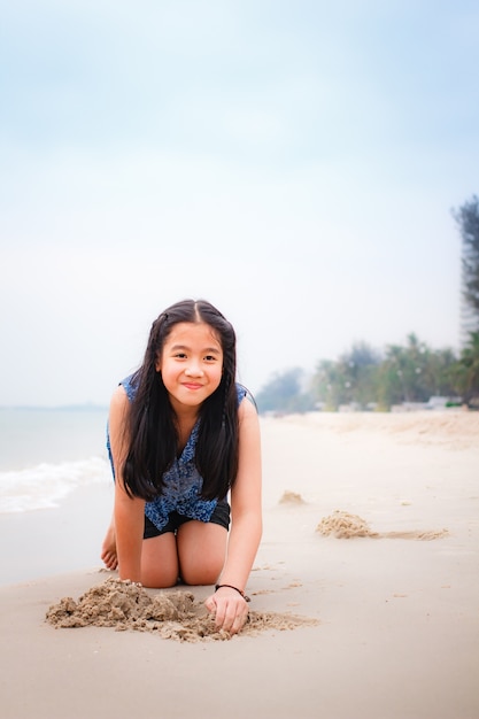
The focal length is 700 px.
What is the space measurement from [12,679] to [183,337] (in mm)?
1255

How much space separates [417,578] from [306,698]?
124 centimetres

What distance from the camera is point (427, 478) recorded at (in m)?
6.02

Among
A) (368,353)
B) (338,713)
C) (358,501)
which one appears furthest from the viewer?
(368,353)

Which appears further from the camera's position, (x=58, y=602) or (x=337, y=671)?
(x=58, y=602)

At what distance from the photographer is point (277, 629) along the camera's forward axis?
221 cm

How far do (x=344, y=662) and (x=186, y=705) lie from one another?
1.55 feet

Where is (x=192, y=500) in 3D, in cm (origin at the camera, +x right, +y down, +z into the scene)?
(-22, 64, 322)

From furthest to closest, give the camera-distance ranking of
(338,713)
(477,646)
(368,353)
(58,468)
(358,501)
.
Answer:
(368,353)
(58,468)
(358,501)
(477,646)
(338,713)

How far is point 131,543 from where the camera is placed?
2818mm

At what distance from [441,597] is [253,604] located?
26.6 inches

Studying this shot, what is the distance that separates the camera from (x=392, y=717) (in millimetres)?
1546

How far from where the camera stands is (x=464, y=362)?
28391mm

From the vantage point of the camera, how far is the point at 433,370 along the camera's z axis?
42.9 meters

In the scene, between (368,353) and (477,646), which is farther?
(368,353)

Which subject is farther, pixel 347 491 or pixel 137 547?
pixel 347 491

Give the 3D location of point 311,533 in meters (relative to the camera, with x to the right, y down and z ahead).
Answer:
(0.41, 0.99, 4.00)

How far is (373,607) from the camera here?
2.41 meters

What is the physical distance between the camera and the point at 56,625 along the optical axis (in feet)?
7.32

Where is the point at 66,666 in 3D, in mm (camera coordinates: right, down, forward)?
(-459, 814, 1863)

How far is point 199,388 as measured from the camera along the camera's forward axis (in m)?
2.59

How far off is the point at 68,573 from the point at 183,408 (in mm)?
1153

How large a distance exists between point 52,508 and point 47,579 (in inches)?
118
